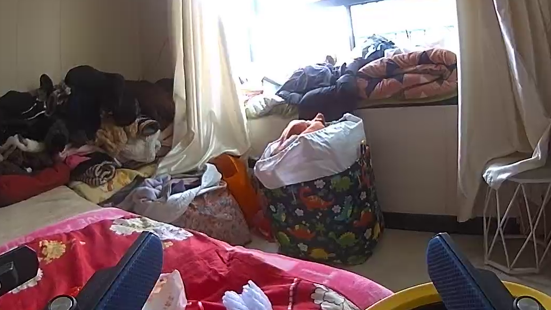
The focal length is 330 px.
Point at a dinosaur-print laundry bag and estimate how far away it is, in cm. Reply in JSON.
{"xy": [328, 218], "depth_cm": 131.5}
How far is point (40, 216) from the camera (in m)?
0.92
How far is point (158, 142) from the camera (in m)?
1.85
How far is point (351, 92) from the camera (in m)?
1.60
